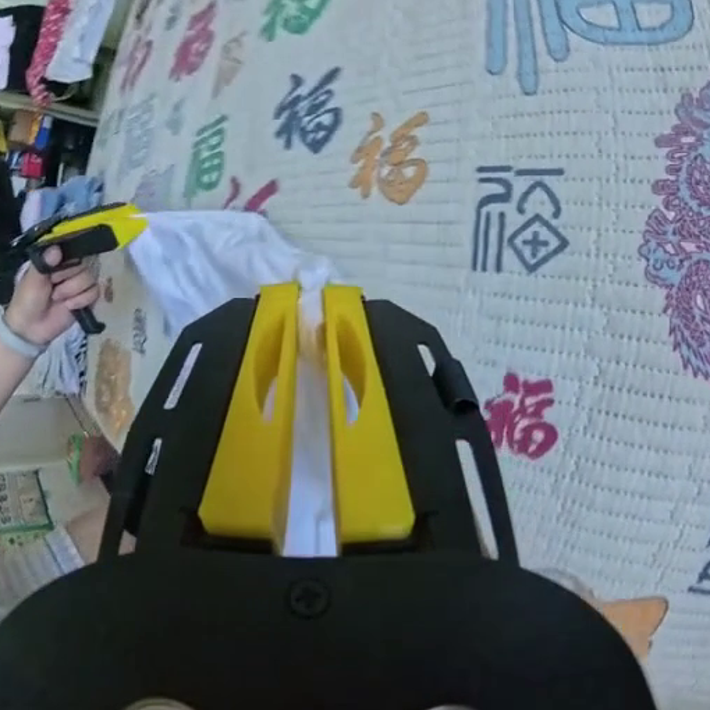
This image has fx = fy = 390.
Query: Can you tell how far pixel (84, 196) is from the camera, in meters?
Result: 0.541 meters
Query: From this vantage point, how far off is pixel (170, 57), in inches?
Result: 16.0 inches
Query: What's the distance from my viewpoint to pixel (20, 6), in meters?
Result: 0.711 meters
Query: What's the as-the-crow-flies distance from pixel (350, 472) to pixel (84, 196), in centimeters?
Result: 72.6 centimeters
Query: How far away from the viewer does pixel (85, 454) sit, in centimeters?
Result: 155.2 centimeters
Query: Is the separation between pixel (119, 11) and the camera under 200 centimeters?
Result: yep
